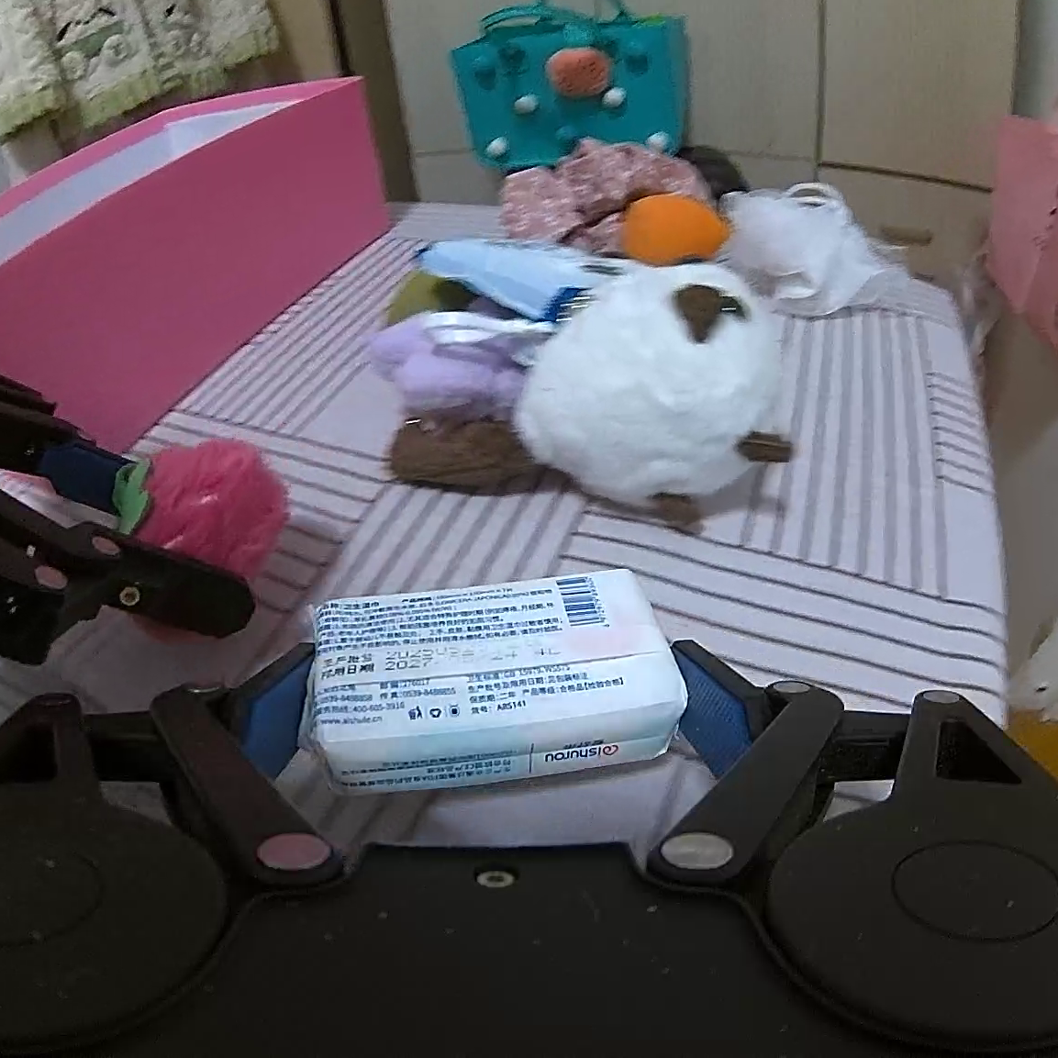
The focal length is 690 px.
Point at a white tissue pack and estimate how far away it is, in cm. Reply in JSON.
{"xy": [491, 678], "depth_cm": 13.1}
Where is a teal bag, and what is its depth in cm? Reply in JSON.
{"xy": [569, 94], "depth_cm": 78.9}
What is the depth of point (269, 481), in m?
0.185
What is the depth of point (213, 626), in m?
0.167
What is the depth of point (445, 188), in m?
1.129
